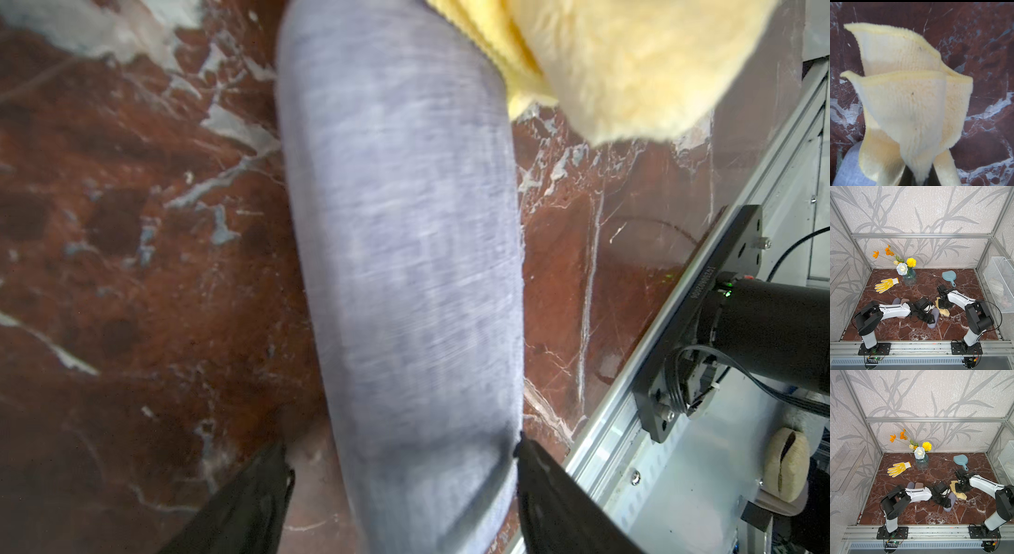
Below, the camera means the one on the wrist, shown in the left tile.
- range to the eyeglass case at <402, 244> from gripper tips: 0.06 meters
